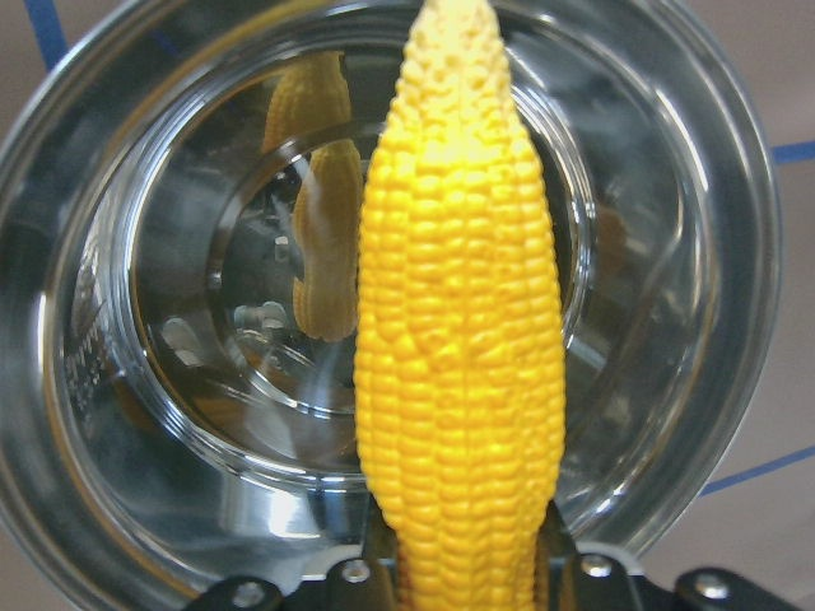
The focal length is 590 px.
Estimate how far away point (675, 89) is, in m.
0.170
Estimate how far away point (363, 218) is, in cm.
12.2
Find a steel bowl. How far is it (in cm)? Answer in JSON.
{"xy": [166, 383], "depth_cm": 23.8}
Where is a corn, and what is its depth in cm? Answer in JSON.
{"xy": [460, 330], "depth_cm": 11.4}
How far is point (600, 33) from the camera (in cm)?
15.9
